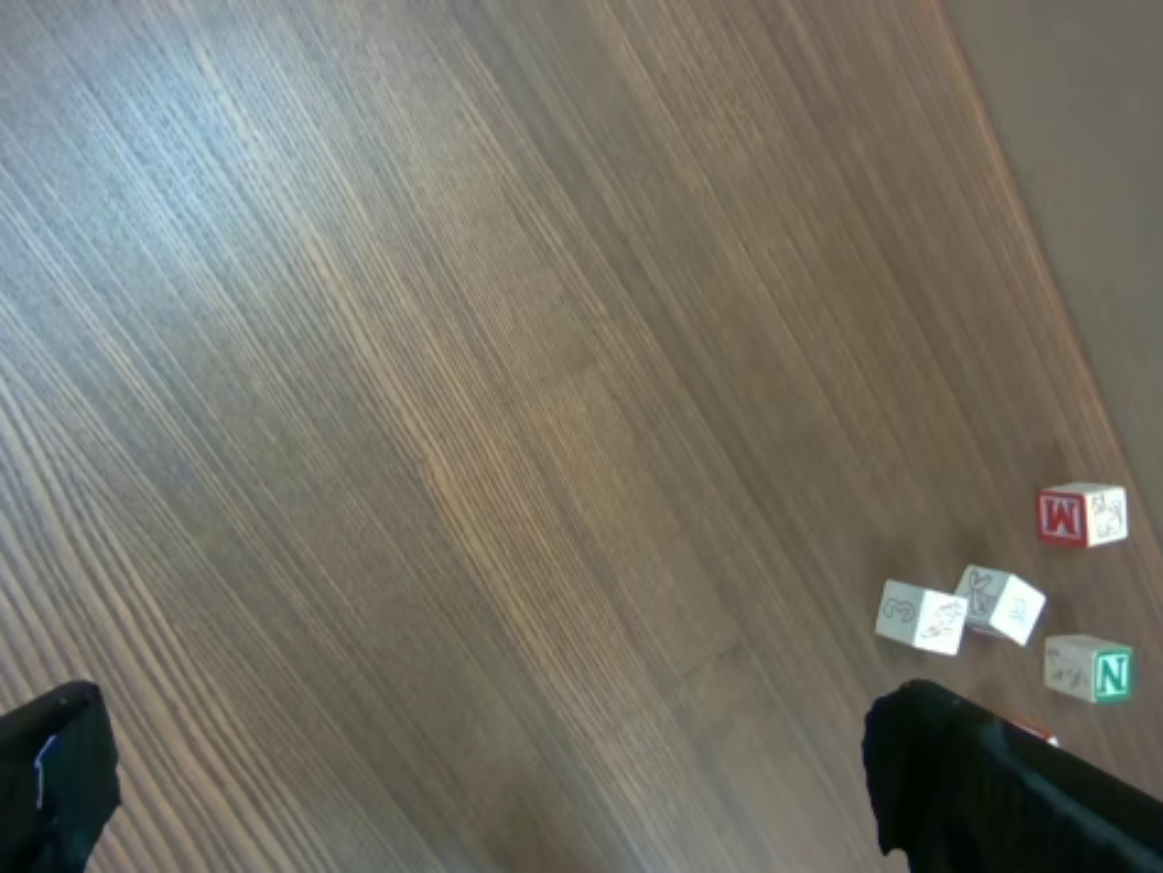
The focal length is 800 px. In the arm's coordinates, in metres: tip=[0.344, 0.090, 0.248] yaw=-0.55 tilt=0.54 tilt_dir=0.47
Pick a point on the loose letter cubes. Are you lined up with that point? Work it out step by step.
Loose letter cubes: at (994, 609)
Going straight down, the gripper lands at: (324, 516)
Gap right in the picture ≈ 0.346 m
Gap up in the picture ≈ -0.054 m
Picture right, in the arm's axes = (cos(yaw), sin(yaw)) = (cos(-0.55), sin(-0.55)) = (0.853, -0.523)
Picture up, in the arm's axes = (-sin(yaw), cos(yaw)) = (0.523, 0.853)
Move = gap right · picture right + gap up · picture up = 0.346 · (0.853, -0.523) + (-0.054) · (0.523, 0.853) = (0.267, -0.227) m
Target = tip + move = (0.344, 0.090) + (0.267, -0.227) = (0.611, -0.137) m
Length of the move = √(0.267² + (-0.227)²) = 0.350 m
Lined up (within 0.02 m)? 0.350 ≥ 0.02, so no
